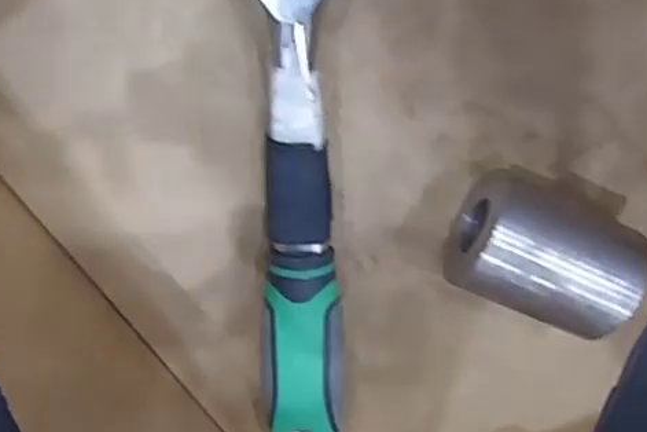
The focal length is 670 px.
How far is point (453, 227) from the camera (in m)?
0.228
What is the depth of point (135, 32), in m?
0.200
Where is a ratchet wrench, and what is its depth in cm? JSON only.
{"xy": [298, 160], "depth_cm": 20.4}
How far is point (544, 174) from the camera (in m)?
0.222
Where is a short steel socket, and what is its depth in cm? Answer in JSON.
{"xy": [547, 253], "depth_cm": 19.7}
